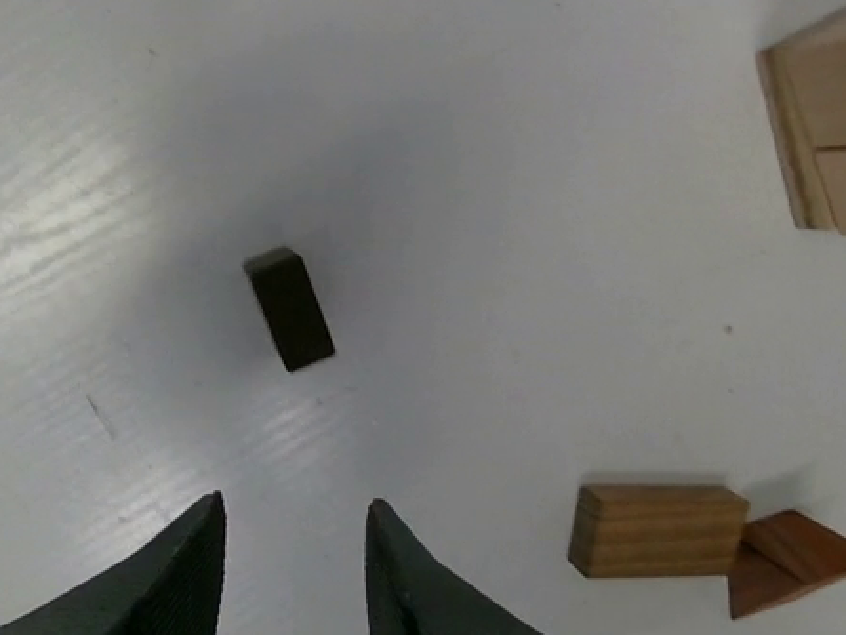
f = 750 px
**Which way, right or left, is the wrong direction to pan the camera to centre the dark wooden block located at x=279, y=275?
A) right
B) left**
A) right

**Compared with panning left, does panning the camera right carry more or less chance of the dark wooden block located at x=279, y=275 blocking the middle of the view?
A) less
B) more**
A) less

